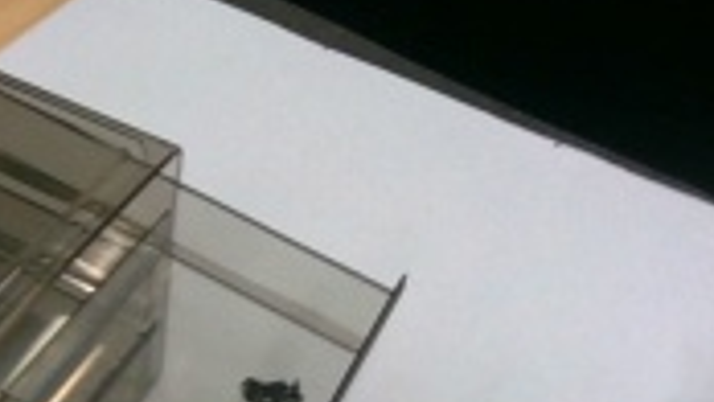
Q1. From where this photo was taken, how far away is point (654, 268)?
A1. About 40.9 cm.

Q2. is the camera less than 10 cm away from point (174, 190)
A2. No.

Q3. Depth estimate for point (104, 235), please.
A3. About 21.2 cm.

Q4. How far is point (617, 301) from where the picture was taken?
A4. About 38.8 cm.

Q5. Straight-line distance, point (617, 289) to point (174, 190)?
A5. About 22.8 cm.

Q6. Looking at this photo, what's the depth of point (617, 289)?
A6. About 39.4 cm.

